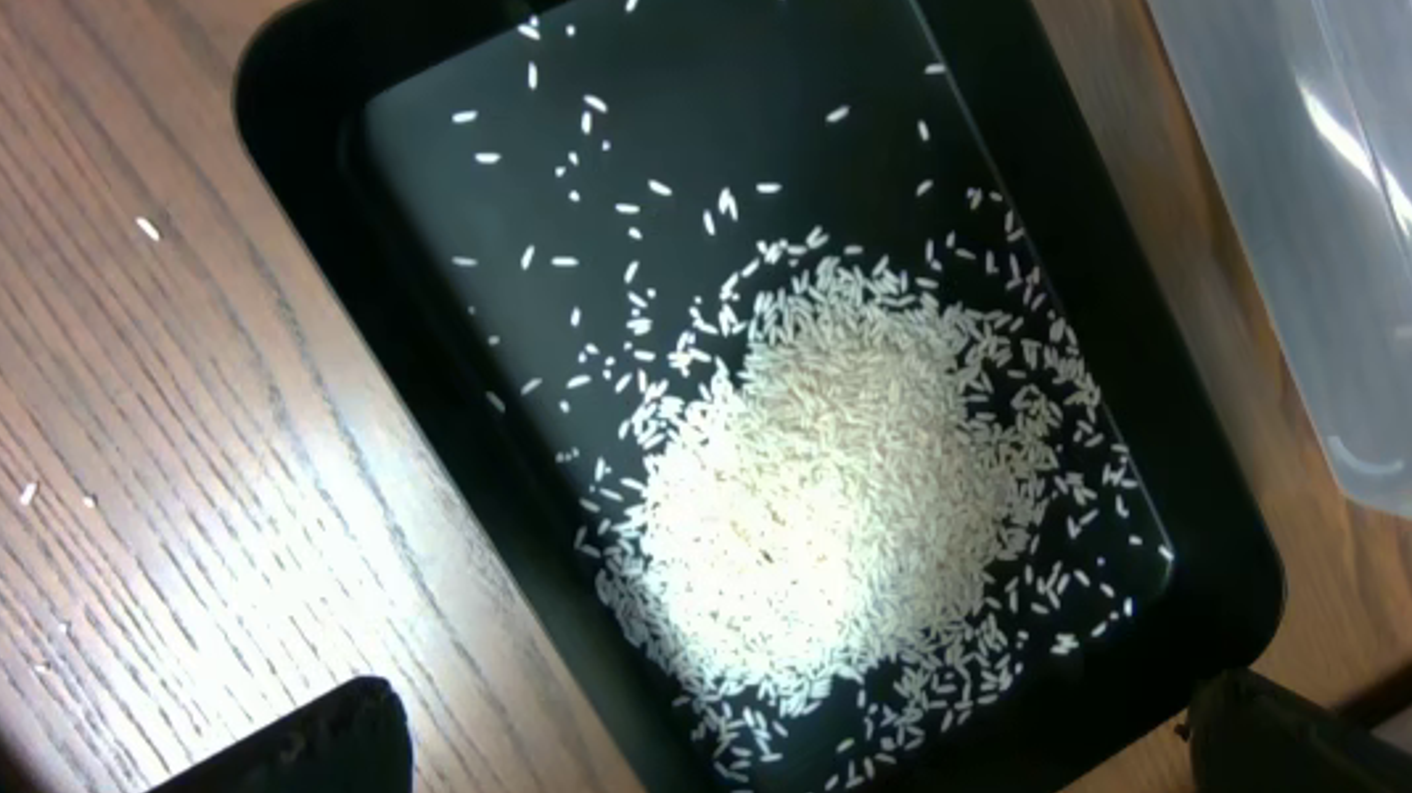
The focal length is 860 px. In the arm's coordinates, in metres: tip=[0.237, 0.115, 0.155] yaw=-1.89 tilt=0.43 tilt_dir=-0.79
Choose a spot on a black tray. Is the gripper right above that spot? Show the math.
Black tray: at (345, 83)
Where the gripper would land: (678, 489)
Offset right in the picture ~ -0.085 m
Offset up in the picture ~ 0.108 m
Picture right, in the arm's axes = (cos(yaw), sin(yaw)) = (cos(-1.89), sin(-1.89)) = (-0.314, -0.949)
Picture up, in the arm's axes = (-sin(yaw), cos(yaw)) = (0.949, -0.314)
Move = offset right * picture right + offset up * picture up = -0.085 * (-0.314, -0.949) + 0.108 * (0.949, -0.314) = (0.129, 0.047) m
New position = tip + move = (0.237, 0.115) + (0.129, 0.047) = (0.366, 0.162) m
Distance to move = sqrt(0.129**2 + 0.047**2) = 0.137 m
Lined up (within 0.02 m)? 0.137 >= 0.02, so no
